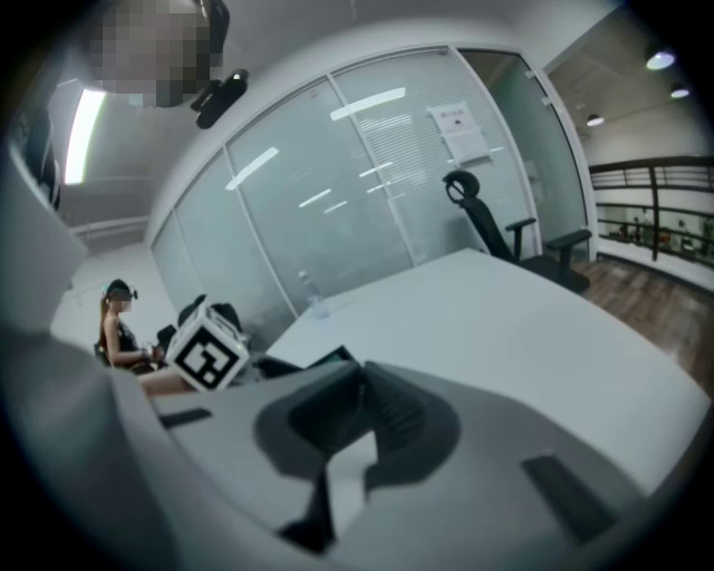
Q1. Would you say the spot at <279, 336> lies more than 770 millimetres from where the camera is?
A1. Yes

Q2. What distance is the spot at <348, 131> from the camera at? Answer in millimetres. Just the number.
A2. 946

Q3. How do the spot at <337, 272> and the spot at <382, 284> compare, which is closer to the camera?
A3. spot at <382, 284>

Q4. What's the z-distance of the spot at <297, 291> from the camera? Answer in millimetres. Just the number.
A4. 1346

